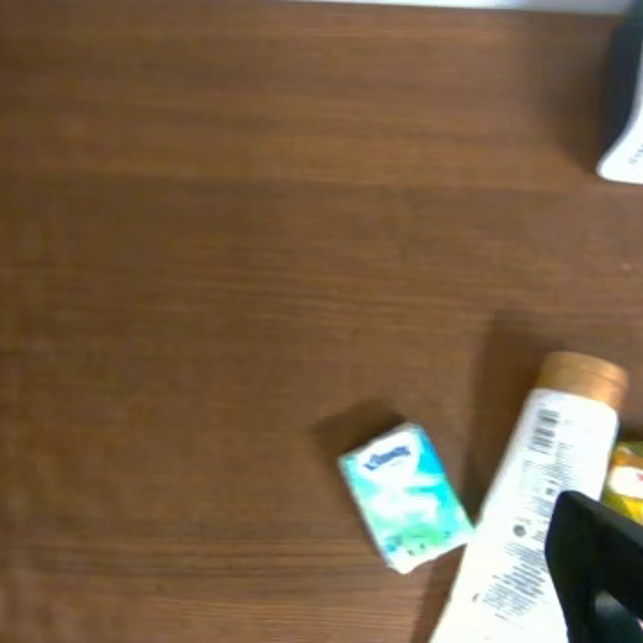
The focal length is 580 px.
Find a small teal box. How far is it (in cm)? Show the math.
Pixel: (411, 506)
Endpoints: (377, 440), (435, 557)
Apparent span = √((435 - 377)² + (557 - 440)²) = 131 px
Actual span ≈ 7.5 cm
Depth = focal length · actual span / apparent span = 580 · 7.5 / 131 = 33.2 cm
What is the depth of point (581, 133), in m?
0.423
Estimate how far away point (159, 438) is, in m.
0.377
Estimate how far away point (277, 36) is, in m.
0.438
